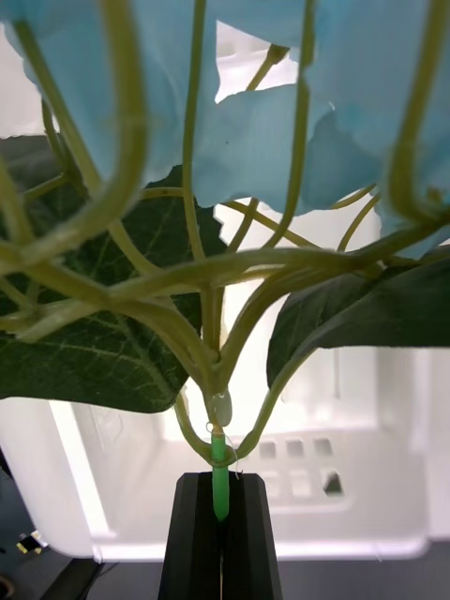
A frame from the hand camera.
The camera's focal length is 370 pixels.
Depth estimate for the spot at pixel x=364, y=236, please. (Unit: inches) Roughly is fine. Around 12 inches.
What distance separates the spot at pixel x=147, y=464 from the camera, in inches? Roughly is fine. The spot at pixel x=147, y=464 sits about 13 inches away.
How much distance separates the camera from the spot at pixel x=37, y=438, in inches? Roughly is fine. It's about 15 inches away.
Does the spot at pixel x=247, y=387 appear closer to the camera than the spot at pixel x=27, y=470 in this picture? yes
